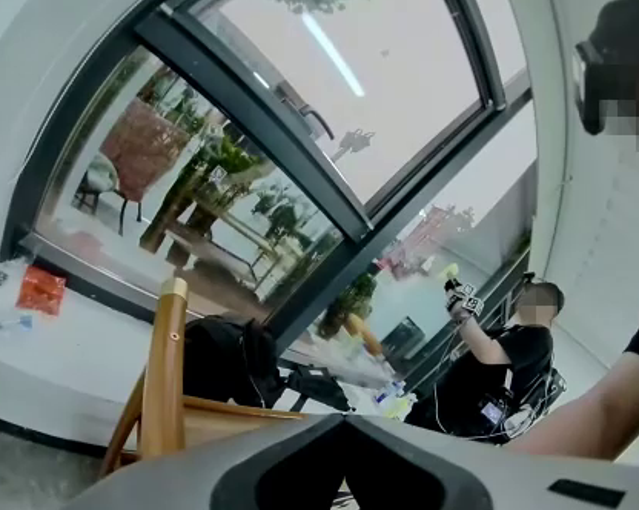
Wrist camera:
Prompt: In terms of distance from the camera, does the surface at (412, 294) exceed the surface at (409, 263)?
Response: Yes.

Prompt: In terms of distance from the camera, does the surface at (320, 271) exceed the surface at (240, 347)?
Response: Yes.

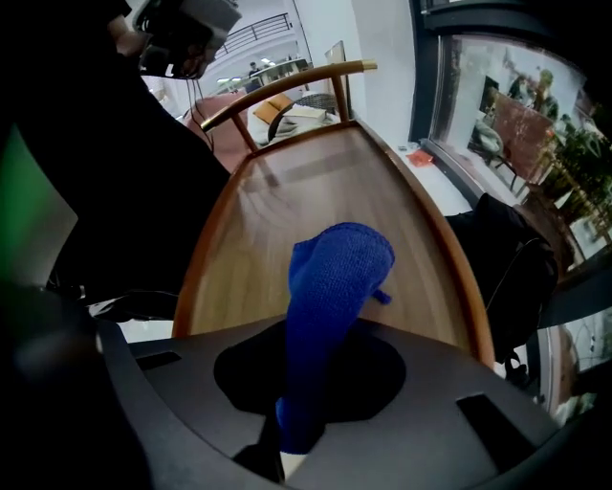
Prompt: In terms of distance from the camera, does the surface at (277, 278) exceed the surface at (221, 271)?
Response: No.

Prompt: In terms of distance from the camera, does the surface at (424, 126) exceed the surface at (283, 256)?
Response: Yes.

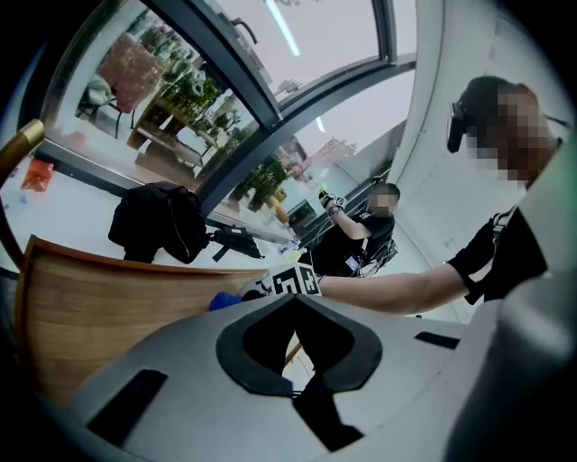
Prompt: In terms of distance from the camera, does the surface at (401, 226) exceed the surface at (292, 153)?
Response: Yes.

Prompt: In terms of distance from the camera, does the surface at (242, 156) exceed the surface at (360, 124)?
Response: No.

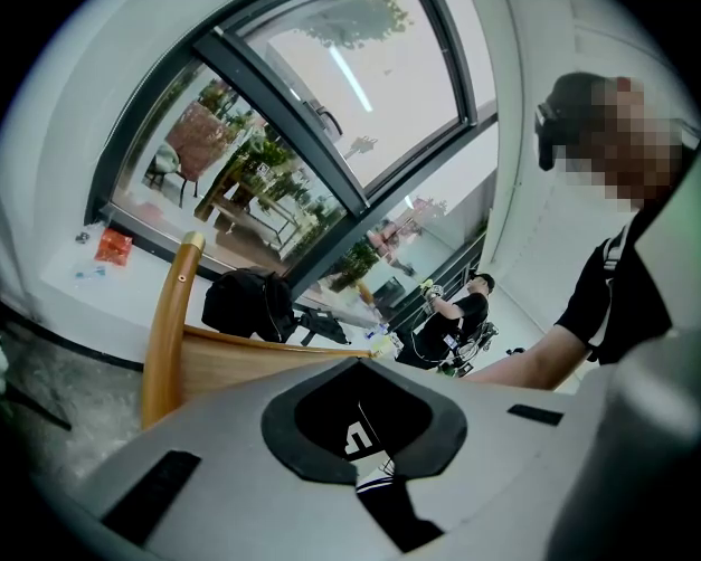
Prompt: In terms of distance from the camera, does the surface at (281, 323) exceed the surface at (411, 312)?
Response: No.

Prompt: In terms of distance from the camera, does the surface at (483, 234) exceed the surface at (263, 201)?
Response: Yes.

